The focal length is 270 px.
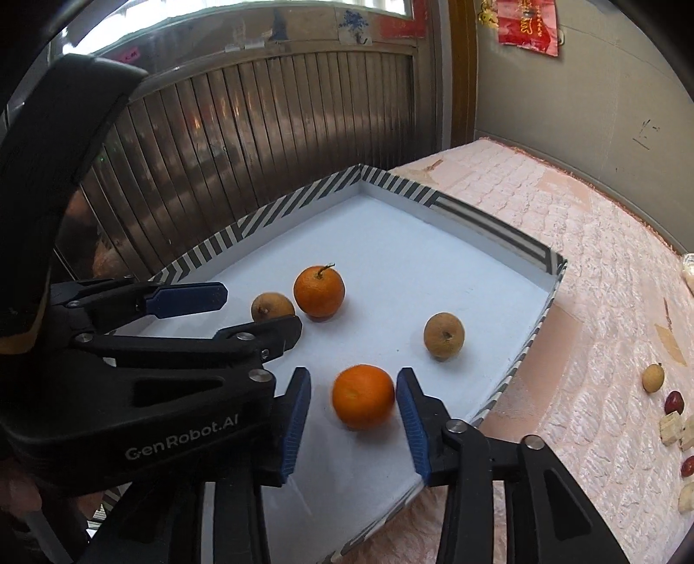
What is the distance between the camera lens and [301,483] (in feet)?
0.366

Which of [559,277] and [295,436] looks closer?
[295,436]

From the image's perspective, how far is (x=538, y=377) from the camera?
13.2 centimetres

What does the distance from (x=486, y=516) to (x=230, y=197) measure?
418mm

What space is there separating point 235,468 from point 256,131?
1.303 feet

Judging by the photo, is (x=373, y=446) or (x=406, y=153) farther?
(x=406, y=153)

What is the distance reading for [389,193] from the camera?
24.9cm

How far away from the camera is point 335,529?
0.312 feet

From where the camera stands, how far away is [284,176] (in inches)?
15.08

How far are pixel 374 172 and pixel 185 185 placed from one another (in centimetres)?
24.7

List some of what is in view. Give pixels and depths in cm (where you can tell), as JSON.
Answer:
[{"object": "pink quilted cover", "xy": [585, 278]}, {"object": "brown fruit", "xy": [272, 307], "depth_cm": 15.6}, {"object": "stemmed orange", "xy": [319, 292], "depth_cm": 15.6}, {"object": "blurred orange", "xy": [363, 402], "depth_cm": 11.1}]

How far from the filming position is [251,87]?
25.4 centimetres

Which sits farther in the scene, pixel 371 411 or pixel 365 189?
pixel 365 189

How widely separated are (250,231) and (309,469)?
0.630ft

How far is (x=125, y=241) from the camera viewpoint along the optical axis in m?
0.252

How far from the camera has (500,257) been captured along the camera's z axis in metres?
0.192

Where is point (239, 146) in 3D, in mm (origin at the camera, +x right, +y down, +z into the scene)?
(-153, -226, 302)

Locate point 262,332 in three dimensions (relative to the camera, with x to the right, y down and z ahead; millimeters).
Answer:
(-37, 10, 110)
